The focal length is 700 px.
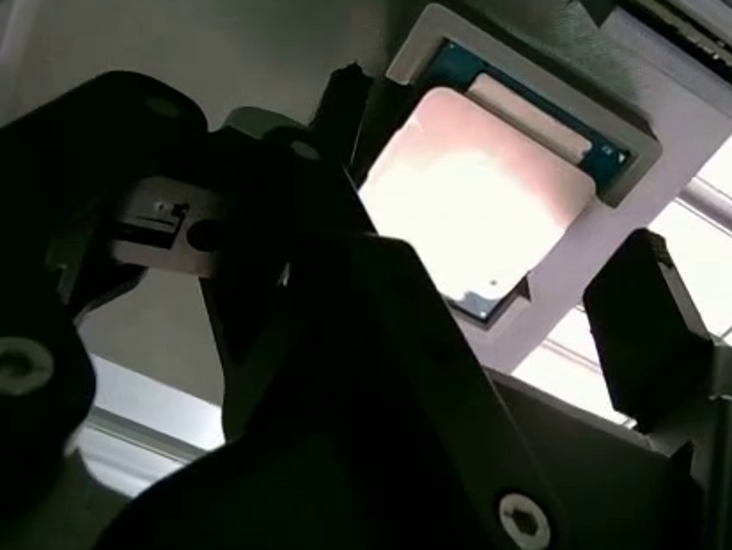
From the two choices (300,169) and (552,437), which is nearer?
(552,437)

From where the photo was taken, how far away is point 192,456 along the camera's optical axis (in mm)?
237

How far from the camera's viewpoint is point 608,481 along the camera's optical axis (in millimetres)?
83

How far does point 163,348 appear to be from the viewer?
0.20m

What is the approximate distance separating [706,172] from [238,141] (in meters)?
0.11

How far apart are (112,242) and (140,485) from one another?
163 mm

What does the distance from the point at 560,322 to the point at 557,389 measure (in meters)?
0.03

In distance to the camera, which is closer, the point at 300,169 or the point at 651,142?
the point at 300,169

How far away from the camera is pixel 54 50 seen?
150mm

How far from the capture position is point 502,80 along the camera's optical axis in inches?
5.28

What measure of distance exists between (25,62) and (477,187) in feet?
0.33

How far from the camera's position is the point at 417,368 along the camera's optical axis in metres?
0.08

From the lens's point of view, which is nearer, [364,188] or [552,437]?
[552,437]

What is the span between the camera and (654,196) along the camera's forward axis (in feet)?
0.51

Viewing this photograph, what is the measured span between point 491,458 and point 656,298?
7.5 centimetres

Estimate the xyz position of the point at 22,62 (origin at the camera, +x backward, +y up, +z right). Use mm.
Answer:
(-153, 45, -73)

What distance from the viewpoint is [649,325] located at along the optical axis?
129mm

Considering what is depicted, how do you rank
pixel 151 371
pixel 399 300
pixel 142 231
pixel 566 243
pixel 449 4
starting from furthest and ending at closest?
pixel 151 371 → pixel 566 243 → pixel 449 4 → pixel 142 231 → pixel 399 300

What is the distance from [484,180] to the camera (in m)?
0.14

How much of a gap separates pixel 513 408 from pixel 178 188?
0.06 metres

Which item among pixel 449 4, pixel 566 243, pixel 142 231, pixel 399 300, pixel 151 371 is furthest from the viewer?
pixel 151 371

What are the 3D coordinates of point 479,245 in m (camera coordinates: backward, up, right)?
(-0.152, 0.006, 0.025)

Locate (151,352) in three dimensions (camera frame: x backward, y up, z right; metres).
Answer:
(-0.200, -0.021, -0.058)
